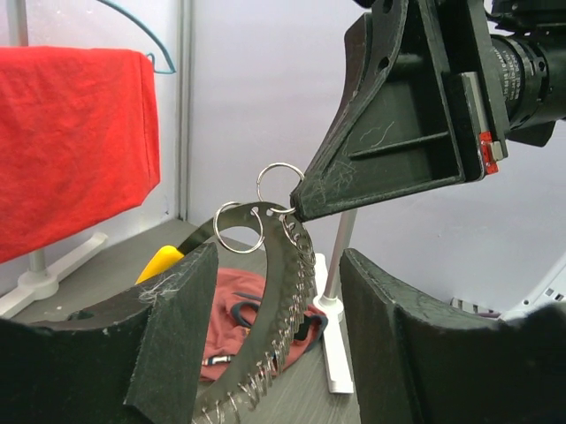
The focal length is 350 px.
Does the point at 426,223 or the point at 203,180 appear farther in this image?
the point at 203,180

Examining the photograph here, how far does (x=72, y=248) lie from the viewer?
0.692 meters

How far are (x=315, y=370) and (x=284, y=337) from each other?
39.6 centimetres

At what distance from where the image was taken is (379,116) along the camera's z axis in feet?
0.541

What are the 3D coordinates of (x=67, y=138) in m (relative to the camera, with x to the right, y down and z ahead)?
(-0.300, -0.105, 0.477)

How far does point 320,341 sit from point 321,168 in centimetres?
47.6

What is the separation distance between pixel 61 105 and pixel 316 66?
476 millimetres

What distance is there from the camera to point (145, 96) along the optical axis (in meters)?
0.583

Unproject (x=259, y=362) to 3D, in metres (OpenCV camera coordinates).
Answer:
(-0.011, 0.070, 0.161)

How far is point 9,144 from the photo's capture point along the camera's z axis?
1.362 ft

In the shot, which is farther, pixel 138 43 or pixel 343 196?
pixel 138 43

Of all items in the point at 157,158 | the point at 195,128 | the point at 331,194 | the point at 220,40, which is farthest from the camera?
the point at 195,128

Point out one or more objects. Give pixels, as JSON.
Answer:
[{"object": "keyring", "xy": [261, 235]}]

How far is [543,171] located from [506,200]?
2.91 inches

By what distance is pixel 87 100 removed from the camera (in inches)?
19.24

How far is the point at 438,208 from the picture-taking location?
695 millimetres

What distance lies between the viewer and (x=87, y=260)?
697 millimetres

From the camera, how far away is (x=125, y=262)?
2.343ft
